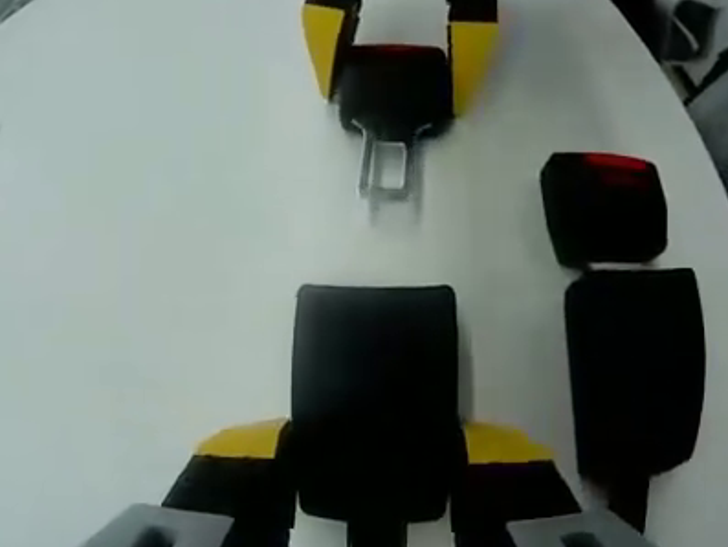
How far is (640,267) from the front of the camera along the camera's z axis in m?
0.141

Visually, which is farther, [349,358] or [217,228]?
[217,228]

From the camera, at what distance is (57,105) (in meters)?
0.210

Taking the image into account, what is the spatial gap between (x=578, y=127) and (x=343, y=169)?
12.4 cm

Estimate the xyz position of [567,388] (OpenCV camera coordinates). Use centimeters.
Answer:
(7.6, 4.5, 12.8)

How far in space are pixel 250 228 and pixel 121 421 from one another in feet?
0.334

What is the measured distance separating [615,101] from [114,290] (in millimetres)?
284

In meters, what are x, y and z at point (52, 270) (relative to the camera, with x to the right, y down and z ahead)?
(-0.166, 0.004, 0.159)

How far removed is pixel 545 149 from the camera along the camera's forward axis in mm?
165

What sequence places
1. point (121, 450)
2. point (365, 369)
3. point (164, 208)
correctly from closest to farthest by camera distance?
point (365, 369) < point (121, 450) < point (164, 208)

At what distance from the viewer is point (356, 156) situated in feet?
0.550

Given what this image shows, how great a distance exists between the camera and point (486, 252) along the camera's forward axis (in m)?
0.148

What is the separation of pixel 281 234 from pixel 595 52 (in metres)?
0.229

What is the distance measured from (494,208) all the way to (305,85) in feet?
0.383

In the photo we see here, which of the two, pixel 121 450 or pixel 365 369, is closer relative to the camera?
pixel 365 369

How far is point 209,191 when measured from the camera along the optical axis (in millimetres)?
167

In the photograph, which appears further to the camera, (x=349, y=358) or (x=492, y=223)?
(x=492, y=223)

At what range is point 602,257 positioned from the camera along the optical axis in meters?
0.129

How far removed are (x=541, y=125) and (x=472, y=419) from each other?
141 mm

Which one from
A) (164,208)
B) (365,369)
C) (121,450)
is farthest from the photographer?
(164,208)

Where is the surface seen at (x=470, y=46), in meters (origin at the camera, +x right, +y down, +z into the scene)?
(0.046, -0.097, 0.143)

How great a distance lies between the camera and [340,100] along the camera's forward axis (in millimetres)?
163

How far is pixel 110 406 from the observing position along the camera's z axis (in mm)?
135
